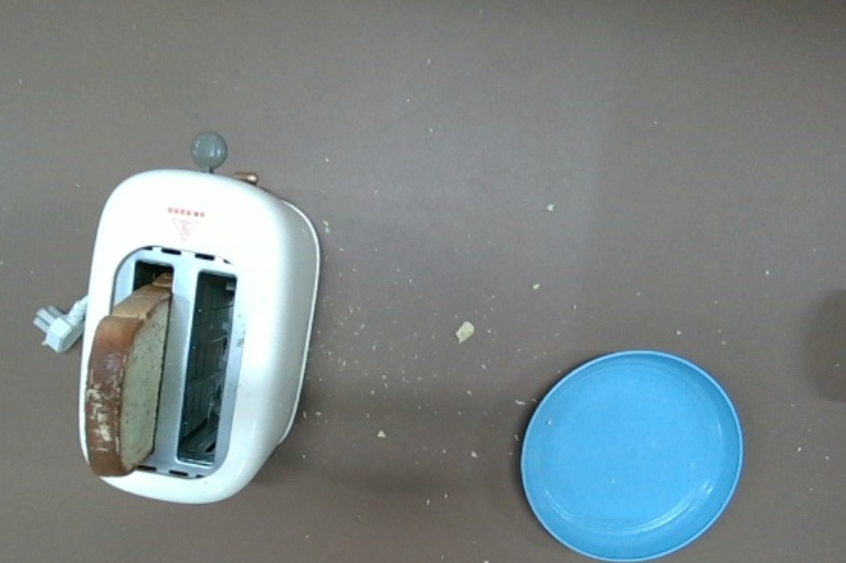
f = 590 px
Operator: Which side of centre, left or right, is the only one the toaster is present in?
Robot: left
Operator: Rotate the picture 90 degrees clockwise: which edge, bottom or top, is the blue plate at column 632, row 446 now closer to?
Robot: bottom
